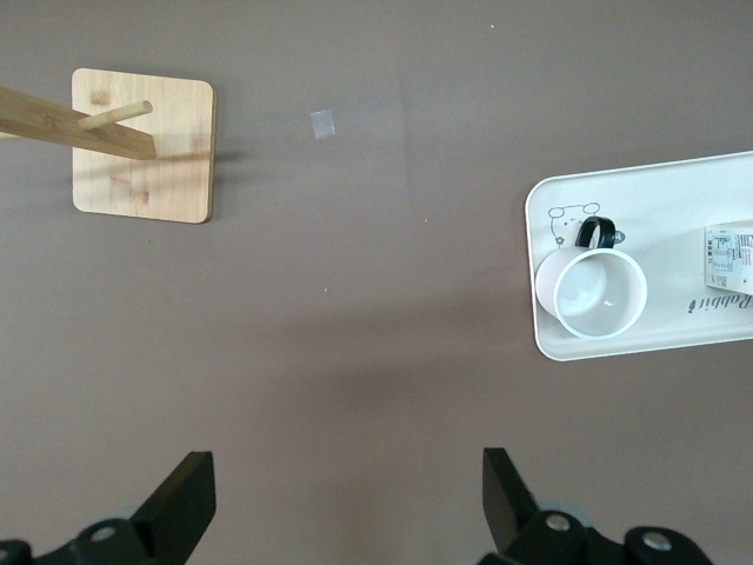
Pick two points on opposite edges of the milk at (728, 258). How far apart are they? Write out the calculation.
Actual span ≈ 7.6 cm
Opposite edges: (728, 223), (728, 291)
Span in pixels = 291 - 223 = 68 px
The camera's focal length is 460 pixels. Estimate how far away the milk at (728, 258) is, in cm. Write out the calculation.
Depth = focal length × actual span / span in pixels = 460 × 7.6 / 68 = 51.4 cm
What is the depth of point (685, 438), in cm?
56.7
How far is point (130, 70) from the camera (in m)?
0.510
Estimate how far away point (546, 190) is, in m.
0.525
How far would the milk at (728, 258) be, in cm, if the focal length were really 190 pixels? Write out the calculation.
Depth = focal length × actual span / span in pixels = 190 × 7.6 / 68 = 21.2 cm
